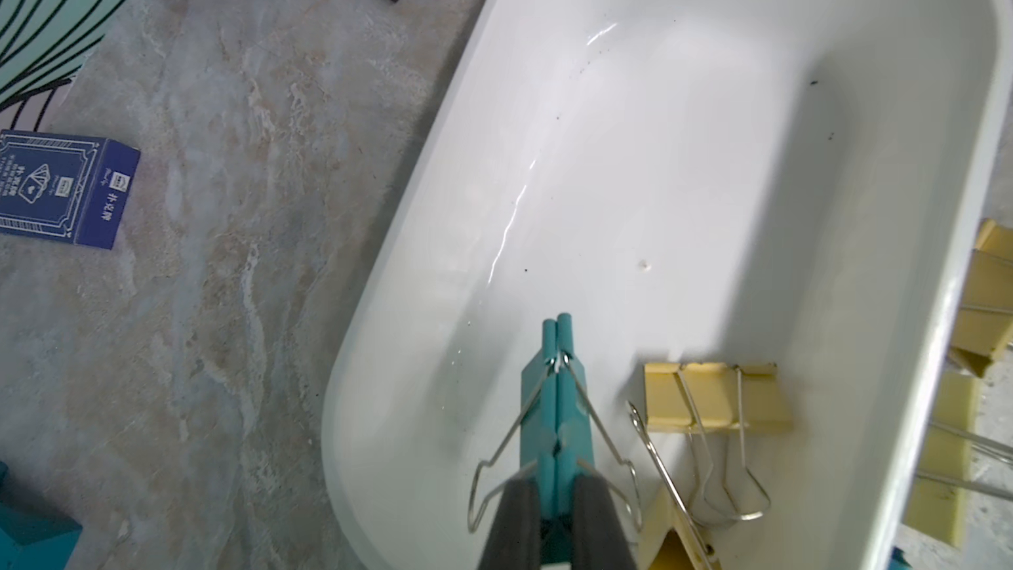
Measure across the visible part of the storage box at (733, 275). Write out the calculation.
True size ~ 16.8 cm
Edges: (405, 188), (950, 333)
Apparent size = sqrt((950 - 405)**2 + (333 - 188)**2) = 564 px
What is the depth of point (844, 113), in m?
0.19
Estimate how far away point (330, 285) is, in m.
0.23
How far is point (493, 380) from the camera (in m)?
0.20
